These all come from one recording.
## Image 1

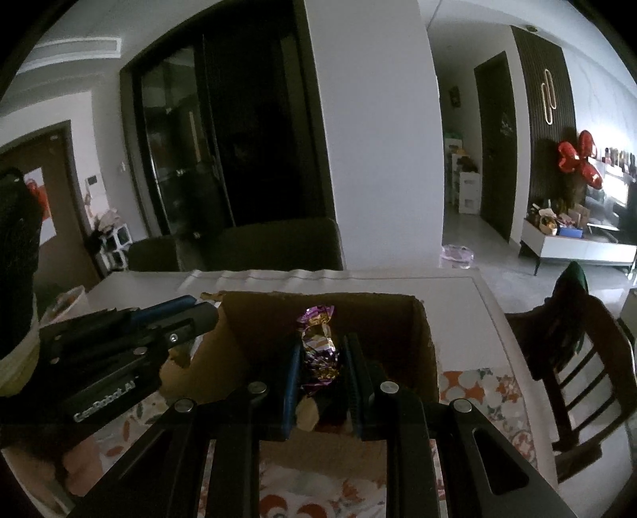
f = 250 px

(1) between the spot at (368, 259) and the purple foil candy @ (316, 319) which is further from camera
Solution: the spot at (368, 259)
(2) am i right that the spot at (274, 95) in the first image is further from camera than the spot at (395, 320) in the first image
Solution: yes
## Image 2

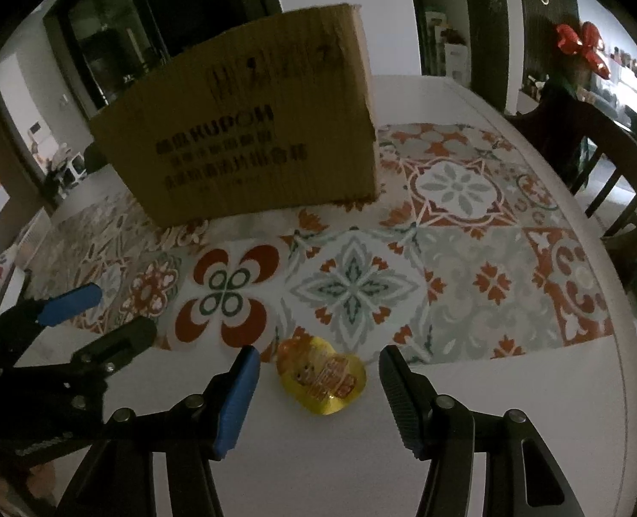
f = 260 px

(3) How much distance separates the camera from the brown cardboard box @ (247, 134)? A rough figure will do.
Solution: 161 mm
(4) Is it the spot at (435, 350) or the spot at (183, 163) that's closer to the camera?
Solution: the spot at (435, 350)
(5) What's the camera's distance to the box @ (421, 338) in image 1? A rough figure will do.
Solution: 200 mm
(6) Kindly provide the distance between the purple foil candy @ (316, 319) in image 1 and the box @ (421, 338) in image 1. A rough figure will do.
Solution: 123 mm
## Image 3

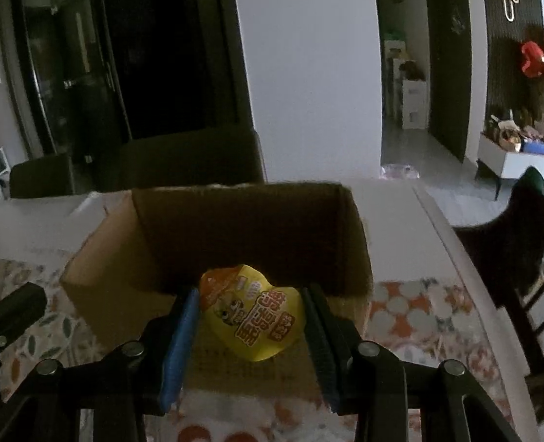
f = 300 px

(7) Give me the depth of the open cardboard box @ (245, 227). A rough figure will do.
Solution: 310 mm
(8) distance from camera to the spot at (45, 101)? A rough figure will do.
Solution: 1397 mm
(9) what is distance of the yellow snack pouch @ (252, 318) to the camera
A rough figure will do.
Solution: 107 mm
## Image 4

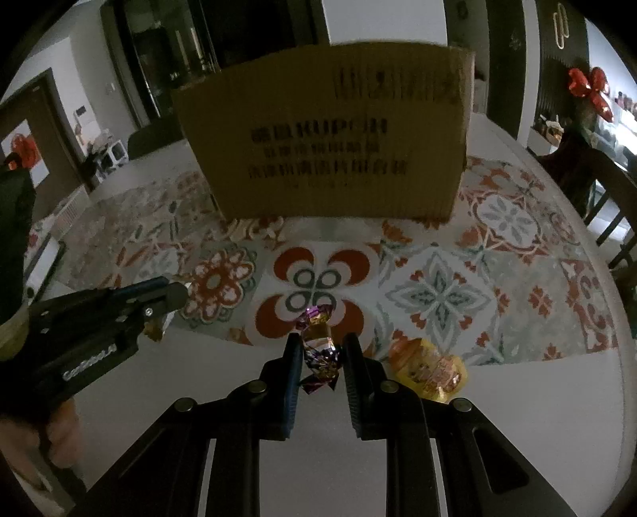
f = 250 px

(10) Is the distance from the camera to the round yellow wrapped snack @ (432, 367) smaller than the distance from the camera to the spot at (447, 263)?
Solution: yes
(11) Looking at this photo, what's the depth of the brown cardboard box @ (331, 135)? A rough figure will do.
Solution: 154 mm
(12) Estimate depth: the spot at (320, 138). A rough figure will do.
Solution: 158 mm
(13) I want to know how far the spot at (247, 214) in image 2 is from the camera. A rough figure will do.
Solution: 229 mm
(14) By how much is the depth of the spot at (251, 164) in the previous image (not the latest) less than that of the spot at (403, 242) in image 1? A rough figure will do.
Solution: 661 mm
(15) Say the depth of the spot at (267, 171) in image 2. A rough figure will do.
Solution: 187 mm
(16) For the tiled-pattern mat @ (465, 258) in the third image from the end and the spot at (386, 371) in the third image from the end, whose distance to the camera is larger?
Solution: the tiled-pattern mat @ (465, 258) in the third image from the end
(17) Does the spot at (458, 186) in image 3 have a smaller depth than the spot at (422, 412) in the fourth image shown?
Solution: no
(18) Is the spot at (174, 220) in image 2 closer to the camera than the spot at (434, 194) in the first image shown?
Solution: yes
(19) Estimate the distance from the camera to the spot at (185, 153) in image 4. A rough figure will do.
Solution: 486 mm
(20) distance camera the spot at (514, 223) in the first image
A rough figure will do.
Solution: 1905 mm
